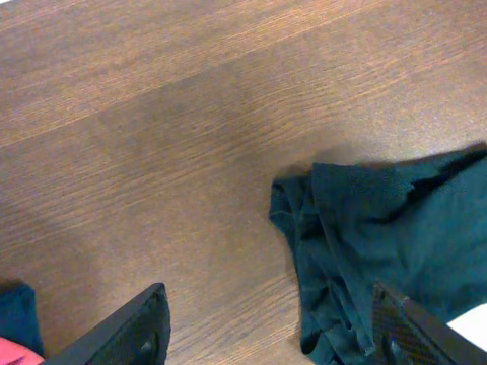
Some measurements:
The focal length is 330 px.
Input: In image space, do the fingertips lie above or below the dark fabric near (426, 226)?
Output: Below
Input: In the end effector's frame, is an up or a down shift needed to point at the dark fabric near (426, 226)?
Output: Down
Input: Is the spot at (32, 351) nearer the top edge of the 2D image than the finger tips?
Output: No
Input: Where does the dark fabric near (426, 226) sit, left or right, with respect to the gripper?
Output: Right
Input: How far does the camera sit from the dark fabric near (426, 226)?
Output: 333 millimetres
